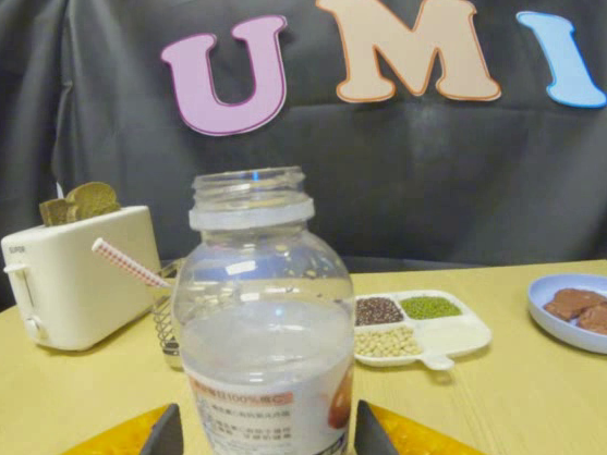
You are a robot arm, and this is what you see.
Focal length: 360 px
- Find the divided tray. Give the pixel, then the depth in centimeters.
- <441, 335>, 29cm
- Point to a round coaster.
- I don't see a round coaster.
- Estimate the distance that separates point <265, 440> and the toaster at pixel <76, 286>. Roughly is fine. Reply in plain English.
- I'd say 34cm.
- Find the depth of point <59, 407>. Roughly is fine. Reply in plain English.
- Point <59, 407> sits about 22cm away.
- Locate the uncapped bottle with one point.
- <270, 346>
